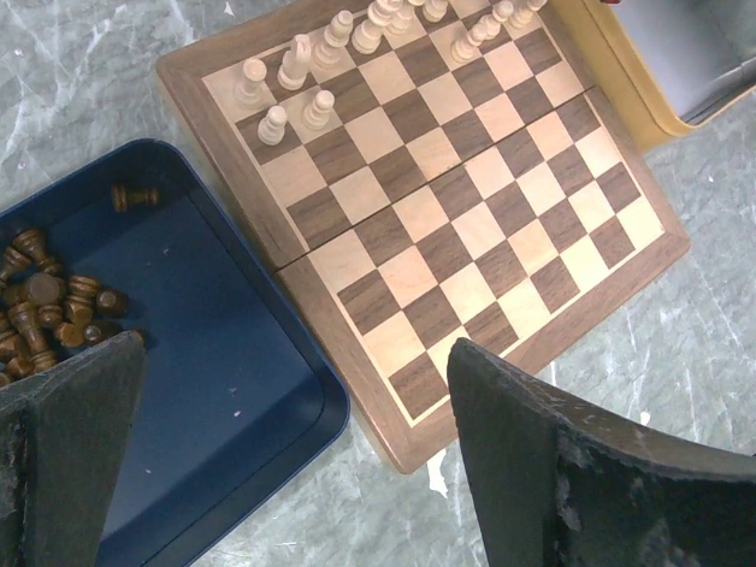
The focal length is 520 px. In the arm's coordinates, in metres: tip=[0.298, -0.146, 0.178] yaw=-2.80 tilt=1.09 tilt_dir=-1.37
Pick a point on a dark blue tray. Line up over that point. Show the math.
Dark blue tray: at (217, 352)
Going straight down, the gripper lands at: (230, 360)
Offset right in the image: about -0.008 m
Offset up in the image: about 0.005 m
Image right, in the arm's axes = (cos(yaw), sin(yaw)) = (cos(-2.80), sin(-2.80)) = (-0.942, -0.335)
Image up, in the arm's axes = (-sin(yaw), cos(yaw)) = (0.335, -0.942)
Move = offset right * image right + offset up * image up = -0.008 * (-0.942, -0.335) + 0.005 * (0.335, -0.942) = (0.009, -0.002) m
New position = tip + move = (0.298, -0.146) + (0.009, -0.002) = (0.307, -0.148) m
Length of the move = sqrt(0.009^2 + (-0.002)^2) = 0.009 m
Lined up already (within 0.02 m)? 0.009 < 0.02, so yes
